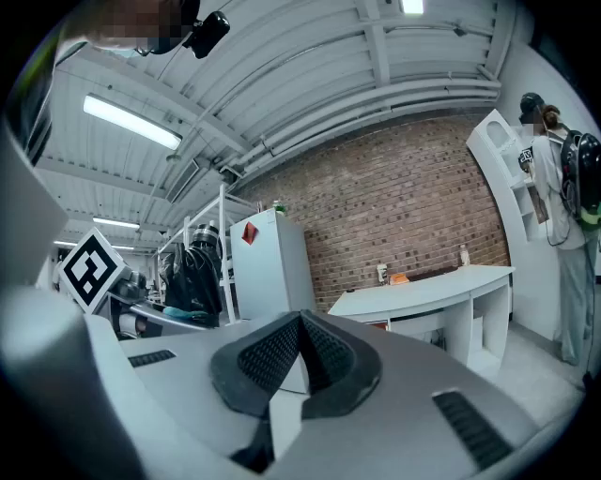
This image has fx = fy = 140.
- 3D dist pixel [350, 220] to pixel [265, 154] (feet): 4
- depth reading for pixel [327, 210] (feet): 5
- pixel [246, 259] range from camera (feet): 4
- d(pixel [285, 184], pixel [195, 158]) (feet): 5
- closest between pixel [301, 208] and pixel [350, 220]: pixel [350, 220]
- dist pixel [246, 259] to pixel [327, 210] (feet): 3
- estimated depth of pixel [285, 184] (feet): 6
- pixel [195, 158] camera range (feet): 5
